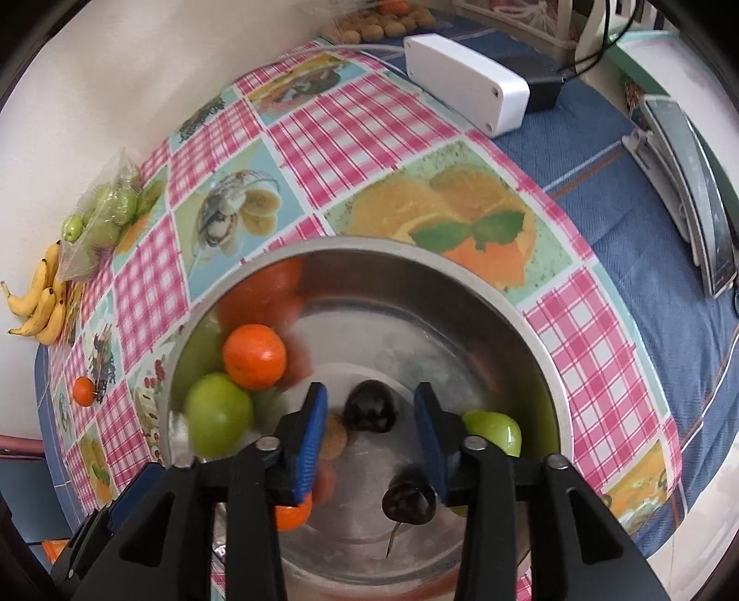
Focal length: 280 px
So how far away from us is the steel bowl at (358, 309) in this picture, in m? 0.154 m, roughly.
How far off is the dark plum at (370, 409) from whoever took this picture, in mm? 126 mm from the camera.
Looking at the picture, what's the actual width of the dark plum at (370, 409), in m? Close to 0.024 m.
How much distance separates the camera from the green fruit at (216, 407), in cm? Maybe 13.5 cm.
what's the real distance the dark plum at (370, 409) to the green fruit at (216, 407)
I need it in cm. Looks like 8.5 cm.
